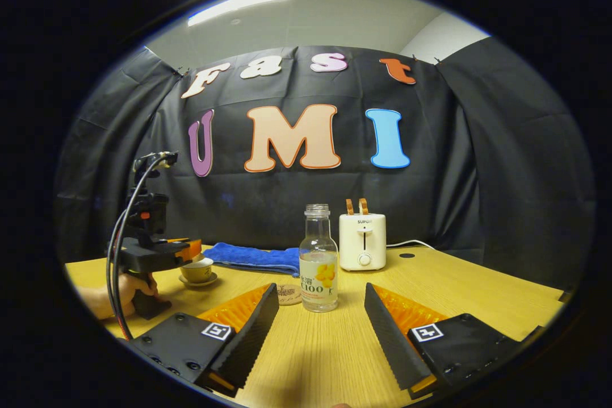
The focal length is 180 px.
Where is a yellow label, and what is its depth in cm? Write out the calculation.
Position in the image: (321, 263)
Edge pixels: (300, 280), (337, 278)
Size in the image = √((337 - 300)² + (280 - 278)²) = 37 px
True size ≈ 6.0 cm
Depth = focal length · true size / size in the image = 180 · 6.0 / 37 = 29.2 cm
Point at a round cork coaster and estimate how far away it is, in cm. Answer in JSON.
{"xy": [288, 294], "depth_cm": 33.5}
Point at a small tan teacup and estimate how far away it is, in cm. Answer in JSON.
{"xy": [197, 270], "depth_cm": 29.4}
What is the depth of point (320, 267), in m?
0.267
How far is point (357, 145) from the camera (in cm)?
68.0
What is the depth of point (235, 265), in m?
0.470
